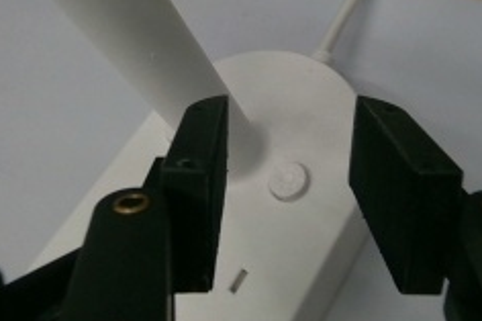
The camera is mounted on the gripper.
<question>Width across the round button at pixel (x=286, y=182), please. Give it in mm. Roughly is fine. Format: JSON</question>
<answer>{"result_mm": 13}</answer>
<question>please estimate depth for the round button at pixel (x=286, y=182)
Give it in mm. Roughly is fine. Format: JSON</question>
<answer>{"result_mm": 150}</answer>
